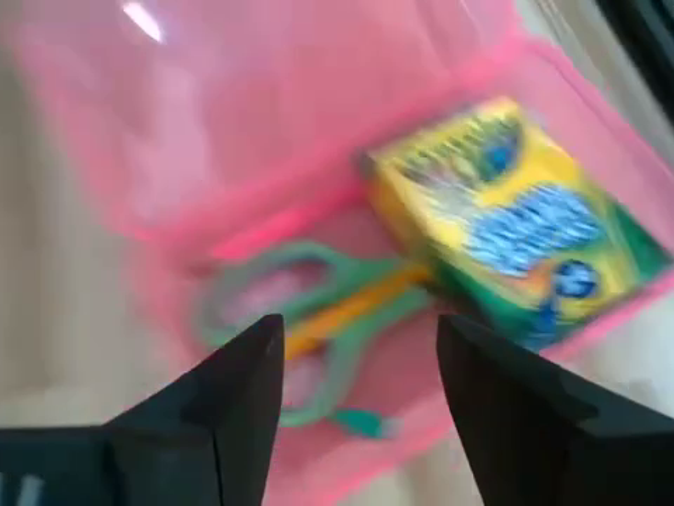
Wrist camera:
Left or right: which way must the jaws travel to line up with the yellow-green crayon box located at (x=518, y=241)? Should be right.
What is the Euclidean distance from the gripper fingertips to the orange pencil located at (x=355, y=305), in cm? My estimate: 9.2 centimeters.
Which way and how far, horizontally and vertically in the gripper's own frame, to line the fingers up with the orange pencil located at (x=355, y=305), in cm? Move the gripper 0.4 centimeters right and 3.7 centimeters down.
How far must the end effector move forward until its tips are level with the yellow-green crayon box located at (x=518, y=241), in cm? 6.5 centimeters from the fingertips.
